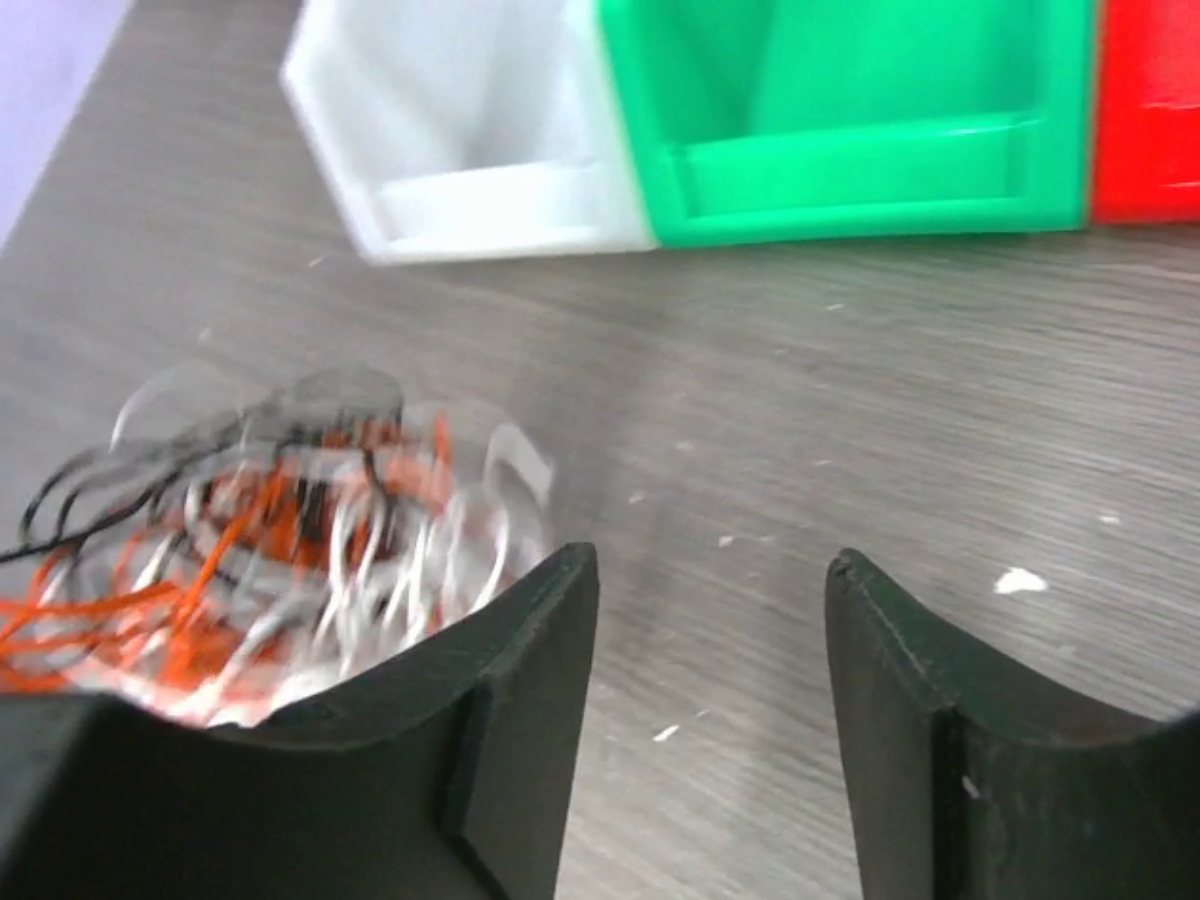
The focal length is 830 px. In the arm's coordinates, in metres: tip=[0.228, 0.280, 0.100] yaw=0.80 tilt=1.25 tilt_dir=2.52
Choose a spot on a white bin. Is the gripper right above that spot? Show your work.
White bin: at (449, 94)
Spot straight below the gripper: (838, 631)
Offset right in the picture ≈ -0.132 m
Offset up in the picture ≈ 0.208 m
Picture right, in the arm's axes = (cos(yaw), sin(yaw)) = (cos(0.80), sin(0.80)) = (0.697, 0.717)
Picture up, in the arm's axes = (-sin(yaw), cos(yaw)) = (-0.717, 0.697)
Move = offset right · picture right + offset up · picture up = -0.132 · (0.697, 0.717) + 0.208 · (-0.717, 0.697) = (-0.241, 0.050) m
New position = tip + move = (0.228, 0.280) + (-0.241, 0.050) = (-0.013, 0.330) m
Length of the move = √((-0.241)² + 0.050²) = 0.246 m
Lined up (within 0.02 m)? 0.246 ≥ 0.02, so no
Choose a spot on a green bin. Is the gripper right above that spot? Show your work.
Green bin: at (936, 151)
Spot straight below the gripper: (838, 631)
Offset right in the picture ≈ 0.045 m
Offset up in the picture ≈ 0.109 m
Picture right, in the arm's axes = (cos(yaw), sin(yaw)) = (cos(0.80), sin(0.80)) = (0.697, 0.717)
Picture up, in the arm's axes = (-sin(yaw), cos(yaw)) = (-0.717, 0.697)
Move = offset right · picture right + offset up · picture up = 0.045 · (0.697, 0.717) + 0.109 · (-0.717, 0.697) = (-0.047, 0.108) m
New position = tip + move = (0.228, 0.280) + (-0.047, 0.108) = (0.181, 0.388) m
Length of the move = √((-0.047)² + 0.108²) = 0.118 m
Lined up (within 0.02 m)? 0.118 ≥ 0.02, so no
